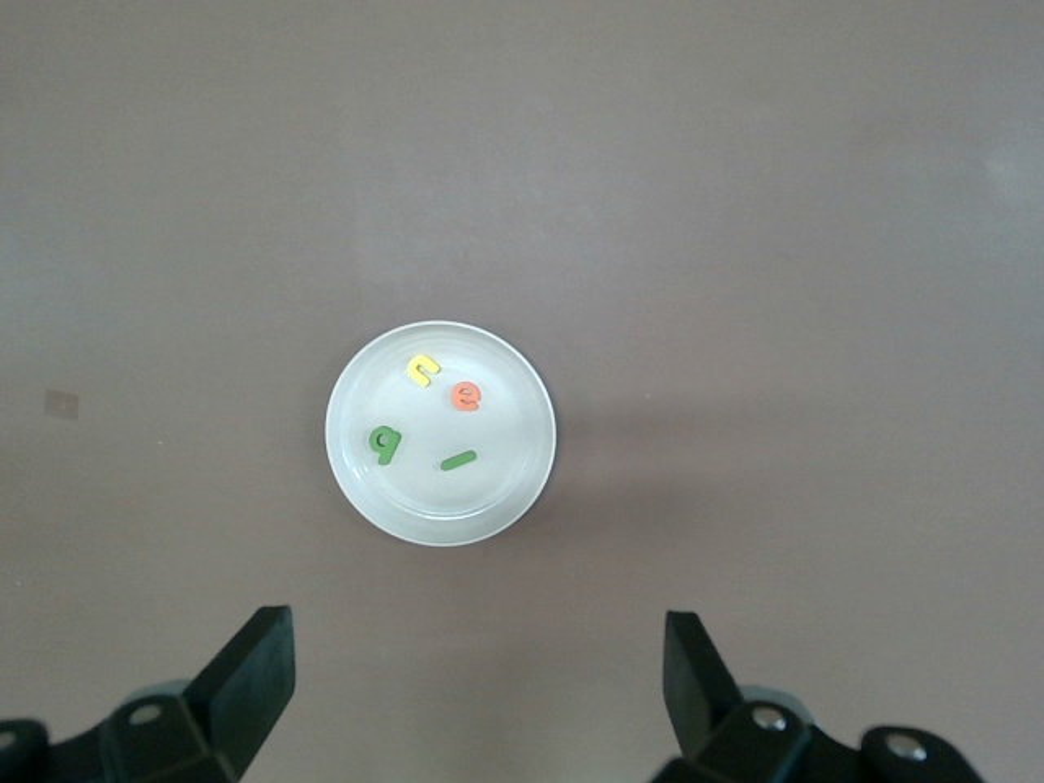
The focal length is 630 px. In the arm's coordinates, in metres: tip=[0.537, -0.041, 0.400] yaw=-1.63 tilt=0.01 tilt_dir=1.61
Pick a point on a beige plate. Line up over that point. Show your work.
Beige plate: at (519, 441)
Where the gripper would land: (514, 409)
Error right in the picture ~ 0.004 m
Error up in the picture ~ -0.029 m
Picture right, in the arm's axes = (cos(yaw), sin(yaw)) = (cos(-1.63), sin(-1.63)) = (-0.059, -0.998)
Picture up, in the arm's axes = (-sin(yaw), cos(yaw)) = (0.998, -0.059)
Move = error right * picture right + error up * picture up = 0.004 * (-0.059, -0.998) + (-0.029) * (0.998, -0.059) = (-0.029, -0.002) m
Goal = tip + move = (0.537, -0.041) + (-0.029, -0.002) = (0.508, -0.043) m
Distance to move = sqrt((-0.029)**2 + (-0.002)**2) = 0.029 m
Lined up to begin with (within 0.02 m)? 0.029 >= 0.02, so no
